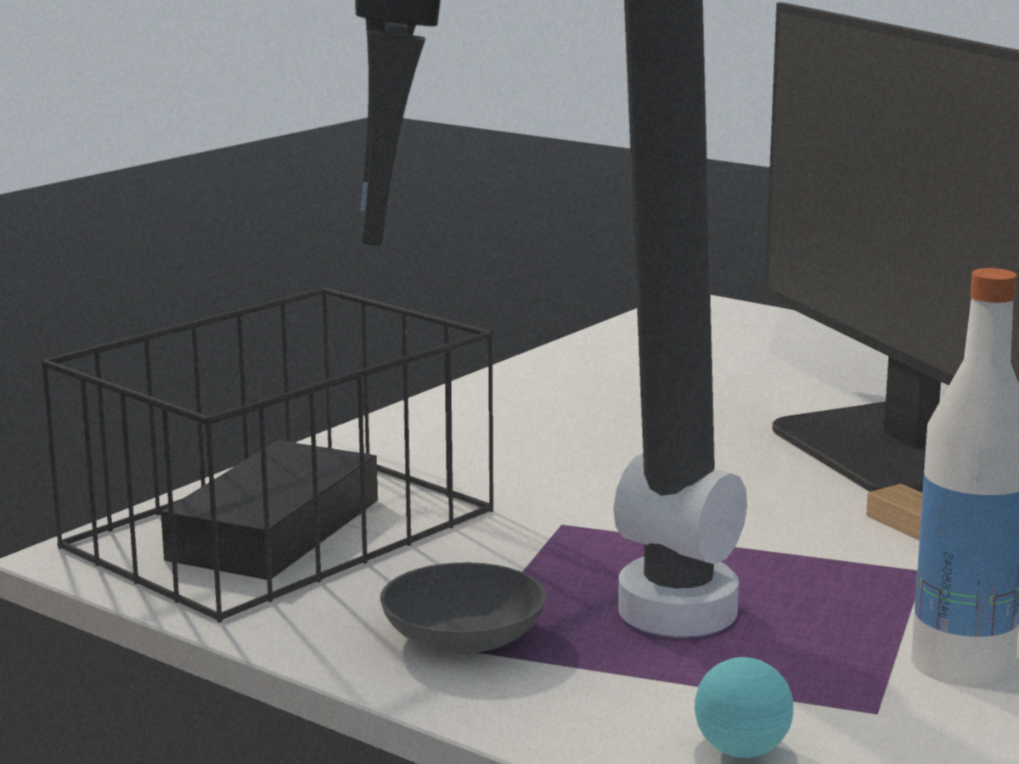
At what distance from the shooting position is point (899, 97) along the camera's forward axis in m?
1.723

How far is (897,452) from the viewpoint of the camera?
1.779 metres

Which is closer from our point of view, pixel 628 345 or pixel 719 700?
pixel 719 700

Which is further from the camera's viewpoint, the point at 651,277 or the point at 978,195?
the point at 978,195

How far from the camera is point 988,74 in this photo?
159.4 centimetres

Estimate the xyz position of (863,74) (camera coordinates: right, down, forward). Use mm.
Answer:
(342, -298, 1775)

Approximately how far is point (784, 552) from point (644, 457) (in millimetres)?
233

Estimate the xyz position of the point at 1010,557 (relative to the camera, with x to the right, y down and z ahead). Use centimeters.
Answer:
(35.8, 12.5, 131.3)

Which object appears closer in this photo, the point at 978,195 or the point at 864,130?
the point at 978,195

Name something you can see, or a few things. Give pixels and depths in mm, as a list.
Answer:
- bowl (463, 605): 1457 mm
- box (283, 505): 1558 mm

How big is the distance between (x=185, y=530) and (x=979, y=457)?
0.657m

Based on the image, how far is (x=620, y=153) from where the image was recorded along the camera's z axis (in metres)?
6.848

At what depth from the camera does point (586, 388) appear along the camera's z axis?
2.004m

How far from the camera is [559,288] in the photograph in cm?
501.5

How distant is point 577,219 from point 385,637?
4.455 metres

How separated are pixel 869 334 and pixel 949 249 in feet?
0.544

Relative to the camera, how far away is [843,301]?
185.8 centimetres

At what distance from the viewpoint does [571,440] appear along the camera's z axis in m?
1.846
